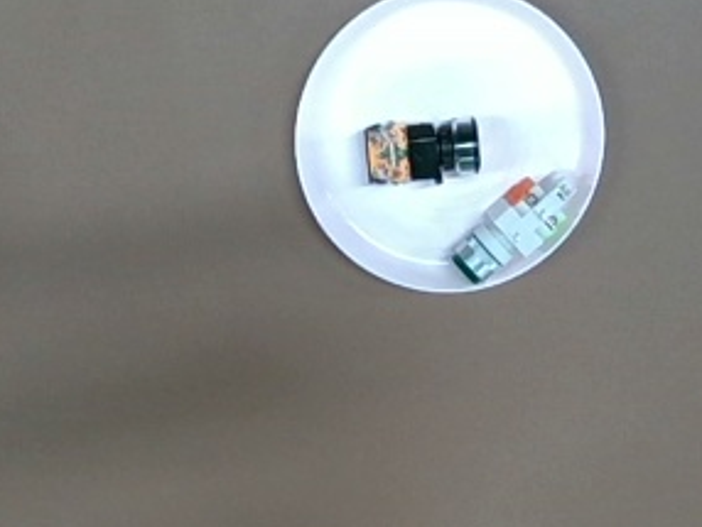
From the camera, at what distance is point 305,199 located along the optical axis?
0.593 metres

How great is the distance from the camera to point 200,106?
1.906ft

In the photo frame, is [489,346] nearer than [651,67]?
No

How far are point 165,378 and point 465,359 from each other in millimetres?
195

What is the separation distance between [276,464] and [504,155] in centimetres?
25.1

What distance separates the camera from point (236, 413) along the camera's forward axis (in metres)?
0.624

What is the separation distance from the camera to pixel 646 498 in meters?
0.635

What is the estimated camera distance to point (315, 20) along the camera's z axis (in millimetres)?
569

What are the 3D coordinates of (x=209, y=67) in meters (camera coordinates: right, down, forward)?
(-0.086, -0.120, 0.575)

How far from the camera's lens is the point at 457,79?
574 millimetres

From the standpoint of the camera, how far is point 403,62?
57.2cm

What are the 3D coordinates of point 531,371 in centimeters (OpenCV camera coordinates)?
(11.6, 6.9, 61.6)

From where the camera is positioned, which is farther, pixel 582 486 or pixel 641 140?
pixel 582 486

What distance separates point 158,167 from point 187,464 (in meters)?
0.198

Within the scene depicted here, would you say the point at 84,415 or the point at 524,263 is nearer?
the point at 524,263

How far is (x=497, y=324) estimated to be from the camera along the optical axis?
1.999ft

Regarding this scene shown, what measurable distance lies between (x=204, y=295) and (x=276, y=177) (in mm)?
89

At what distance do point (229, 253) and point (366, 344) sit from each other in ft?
0.346

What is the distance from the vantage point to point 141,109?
58.1cm

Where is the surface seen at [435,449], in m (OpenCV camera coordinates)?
(0.056, 0.123, 0.628)

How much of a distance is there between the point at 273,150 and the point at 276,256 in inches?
2.62
